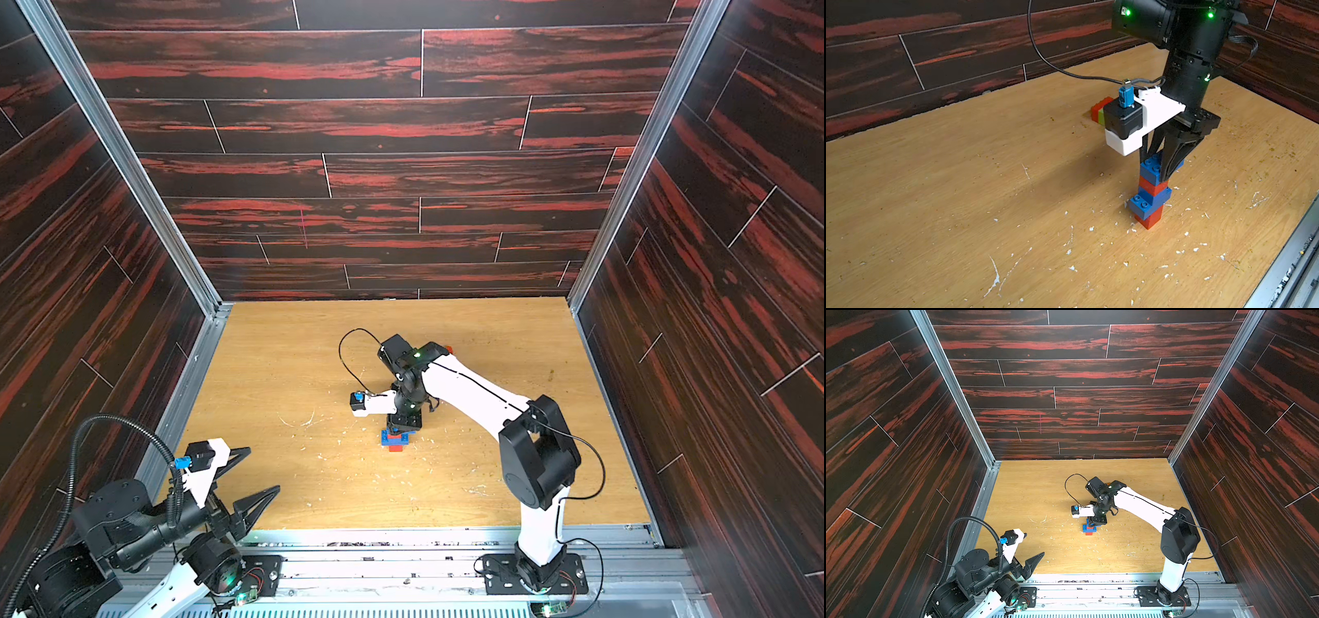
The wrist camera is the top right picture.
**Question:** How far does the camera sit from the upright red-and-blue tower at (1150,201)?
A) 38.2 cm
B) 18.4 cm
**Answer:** A) 38.2 cm

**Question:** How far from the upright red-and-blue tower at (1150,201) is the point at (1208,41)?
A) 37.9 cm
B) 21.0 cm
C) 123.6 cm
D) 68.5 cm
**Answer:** B) 21.0 cm

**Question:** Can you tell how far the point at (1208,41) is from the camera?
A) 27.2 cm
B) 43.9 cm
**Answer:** A) 27.2 cm

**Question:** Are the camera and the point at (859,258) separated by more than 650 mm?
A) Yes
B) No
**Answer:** B) No

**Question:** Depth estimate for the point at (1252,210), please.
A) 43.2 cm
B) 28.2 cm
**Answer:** A) 43.2 cm

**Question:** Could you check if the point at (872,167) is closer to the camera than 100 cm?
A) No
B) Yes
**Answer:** B) Yes

